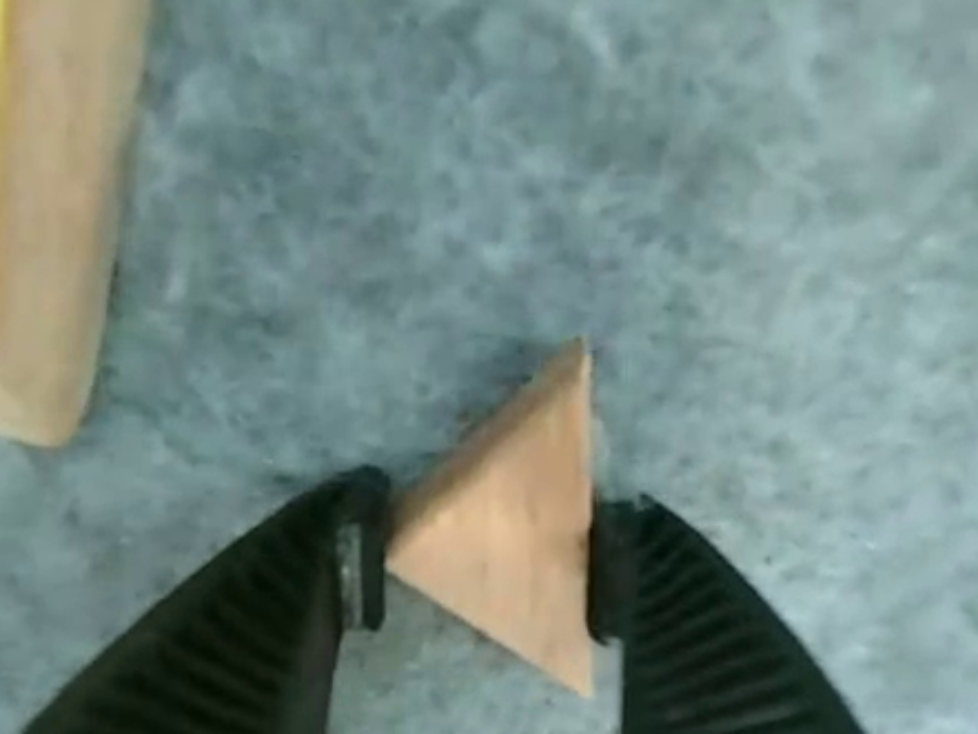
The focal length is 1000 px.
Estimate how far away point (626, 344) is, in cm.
10.3
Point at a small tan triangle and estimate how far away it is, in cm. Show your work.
Position in the image: (515, 493)
Edge pixels: (393, 517), (591, 517)
Size in pixels = 591 − 393 = 198 px
True size ≈ 2.1 cm
Distance = focal length × true size ÷ size in pixels = 1000 × 2.1 ÷ 198 = 10.6 cm
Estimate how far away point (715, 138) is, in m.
0.093
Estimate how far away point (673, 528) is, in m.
0.106
